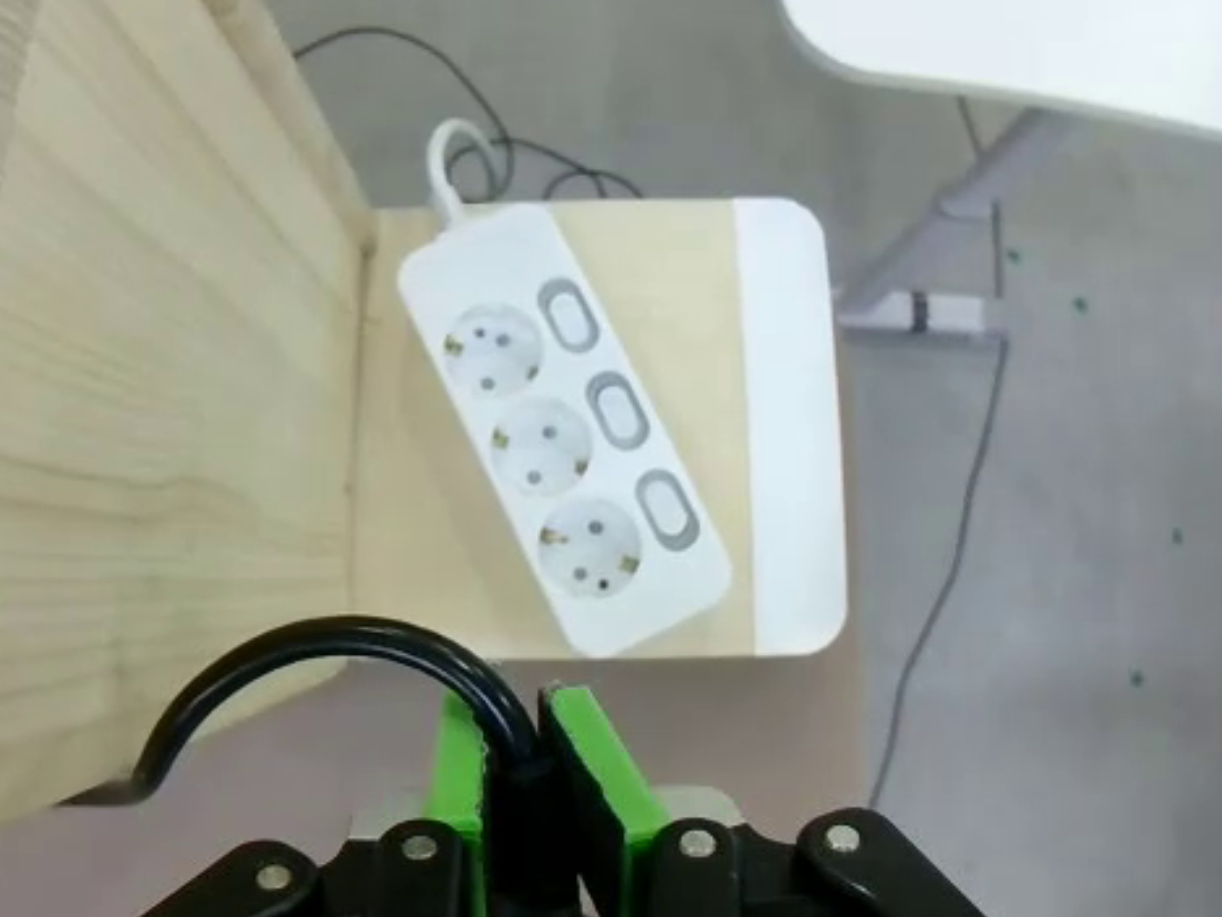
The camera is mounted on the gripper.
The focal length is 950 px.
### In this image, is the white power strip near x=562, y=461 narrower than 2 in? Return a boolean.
false

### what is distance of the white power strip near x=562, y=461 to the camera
Approximately 0.349 m.

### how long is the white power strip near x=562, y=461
Estimated 0.174 m.

